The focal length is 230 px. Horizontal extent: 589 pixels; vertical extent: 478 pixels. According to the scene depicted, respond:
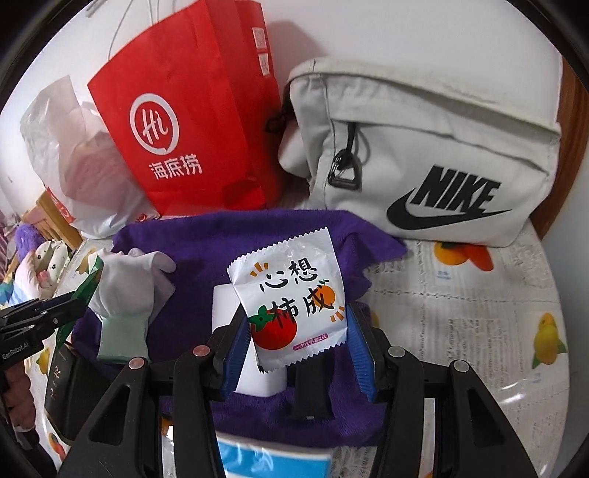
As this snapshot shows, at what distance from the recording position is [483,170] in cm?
14.5

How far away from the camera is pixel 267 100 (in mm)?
223

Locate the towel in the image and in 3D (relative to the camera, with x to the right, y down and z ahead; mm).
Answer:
[221,235], at (-93, -17, 259)

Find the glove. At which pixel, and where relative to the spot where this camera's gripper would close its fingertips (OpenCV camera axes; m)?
[129, 279], offset (-0.183, -0.005, 0.062)

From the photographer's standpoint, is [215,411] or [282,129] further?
[282,129]

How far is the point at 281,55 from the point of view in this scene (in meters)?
0.21

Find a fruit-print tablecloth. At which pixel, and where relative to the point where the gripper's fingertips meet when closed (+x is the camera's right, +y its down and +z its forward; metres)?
(479, 313), offset (0.177, 0.026, 0.037)

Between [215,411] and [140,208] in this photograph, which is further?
[140,208]

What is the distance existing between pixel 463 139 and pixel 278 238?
0.696 ft

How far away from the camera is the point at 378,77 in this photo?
0.449 feet

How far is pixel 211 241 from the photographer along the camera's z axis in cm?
26.3

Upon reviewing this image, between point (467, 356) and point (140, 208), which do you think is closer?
point (467, 356)

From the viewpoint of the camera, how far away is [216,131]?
196 mm

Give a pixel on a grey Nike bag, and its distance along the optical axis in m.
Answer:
(423, 147), 0.154 m

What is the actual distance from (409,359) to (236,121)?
0.23m

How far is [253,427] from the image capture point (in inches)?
4.44

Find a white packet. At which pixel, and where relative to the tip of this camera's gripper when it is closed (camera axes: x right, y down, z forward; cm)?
[291, 287], offset (-0.5, -1.8, -2.0)

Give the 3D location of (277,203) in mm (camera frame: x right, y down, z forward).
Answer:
(-28, -61, 291)

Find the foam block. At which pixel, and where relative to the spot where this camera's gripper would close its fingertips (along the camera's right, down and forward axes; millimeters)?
[225, 305], offset (-54, 4, 25)

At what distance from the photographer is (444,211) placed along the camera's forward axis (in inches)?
7.14

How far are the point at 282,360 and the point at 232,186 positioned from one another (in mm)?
207

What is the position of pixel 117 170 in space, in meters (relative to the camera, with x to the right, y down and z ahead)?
(-0.305, -0.135, 0.272)

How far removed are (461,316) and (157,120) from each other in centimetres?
37.9
